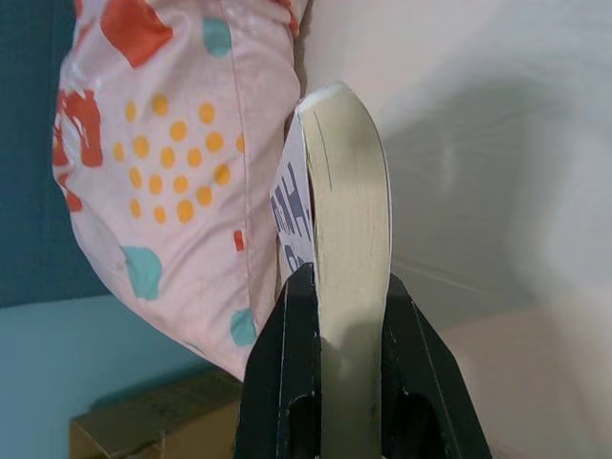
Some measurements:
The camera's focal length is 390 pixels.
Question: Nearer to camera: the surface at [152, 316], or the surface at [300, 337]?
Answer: surface at [300, 337]

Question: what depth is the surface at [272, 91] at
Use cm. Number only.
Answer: 32.2

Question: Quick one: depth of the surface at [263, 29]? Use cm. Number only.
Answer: 31.0

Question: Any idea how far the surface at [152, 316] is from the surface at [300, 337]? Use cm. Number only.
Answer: 29.6

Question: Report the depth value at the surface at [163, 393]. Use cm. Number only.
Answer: 89.6

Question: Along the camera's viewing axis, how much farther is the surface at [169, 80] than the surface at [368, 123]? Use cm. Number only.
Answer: 22.2

